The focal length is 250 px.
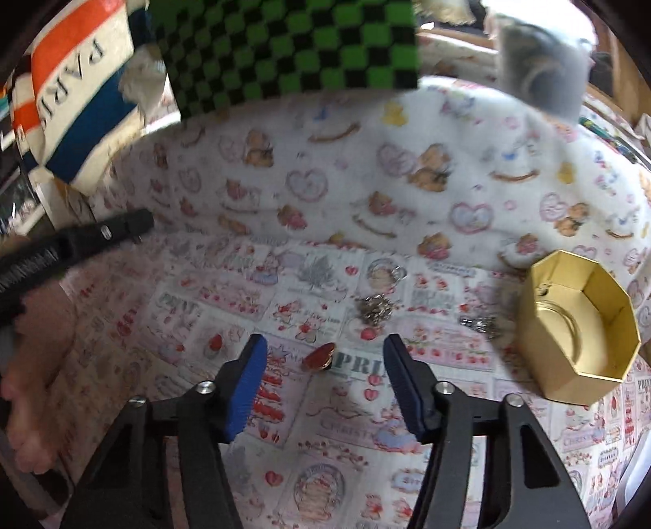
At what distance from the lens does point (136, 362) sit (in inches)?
6.39

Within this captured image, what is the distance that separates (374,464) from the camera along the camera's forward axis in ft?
0.356

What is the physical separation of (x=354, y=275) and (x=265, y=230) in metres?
0.106

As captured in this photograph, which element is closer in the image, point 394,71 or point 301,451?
point 394,71

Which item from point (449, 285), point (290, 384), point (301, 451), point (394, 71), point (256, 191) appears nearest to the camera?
point (394, 71)

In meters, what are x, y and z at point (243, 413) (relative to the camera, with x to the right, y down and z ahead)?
(-0.029, 0.049, 0.074)

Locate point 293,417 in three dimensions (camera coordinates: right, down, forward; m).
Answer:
(-0.020, 0.088, 0.134)

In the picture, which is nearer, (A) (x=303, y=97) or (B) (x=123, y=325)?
(A) (x=303, y=97)

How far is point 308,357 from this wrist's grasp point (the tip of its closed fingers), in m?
0.039

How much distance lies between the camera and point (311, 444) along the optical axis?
4.78 inches

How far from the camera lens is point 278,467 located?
0.112 metres

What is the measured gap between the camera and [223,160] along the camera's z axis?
19.3 centimetres

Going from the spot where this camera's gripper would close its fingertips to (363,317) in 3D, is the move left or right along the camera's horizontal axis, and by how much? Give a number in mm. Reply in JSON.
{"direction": "right", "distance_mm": 27}

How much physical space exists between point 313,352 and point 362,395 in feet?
0.148

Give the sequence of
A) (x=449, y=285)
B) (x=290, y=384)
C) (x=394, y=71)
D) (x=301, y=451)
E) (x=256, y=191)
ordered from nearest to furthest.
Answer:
(x=394, y=71), (x=301, y=451), (x=290, y=384), (x=449, y=285), (x=256, y=191)

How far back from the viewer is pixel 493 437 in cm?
5.5

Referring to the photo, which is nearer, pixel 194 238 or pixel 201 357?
pixel 201 357

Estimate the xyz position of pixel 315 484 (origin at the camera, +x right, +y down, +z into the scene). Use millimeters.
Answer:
(-6, 118, 103)

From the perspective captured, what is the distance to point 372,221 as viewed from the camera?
20.3cm

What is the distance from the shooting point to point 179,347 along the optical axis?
0.170 metres

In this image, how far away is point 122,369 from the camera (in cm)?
15.8

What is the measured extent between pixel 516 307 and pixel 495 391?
0.080 m

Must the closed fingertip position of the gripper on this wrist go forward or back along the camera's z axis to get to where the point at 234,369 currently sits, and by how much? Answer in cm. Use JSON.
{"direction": "back", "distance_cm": 4.5}

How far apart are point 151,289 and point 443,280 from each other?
0.935ft

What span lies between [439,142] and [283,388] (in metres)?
0.190

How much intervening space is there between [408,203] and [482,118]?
0.286 feet

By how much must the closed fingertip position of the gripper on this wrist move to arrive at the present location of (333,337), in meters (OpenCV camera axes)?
(0.004, 0.008, 0.042)
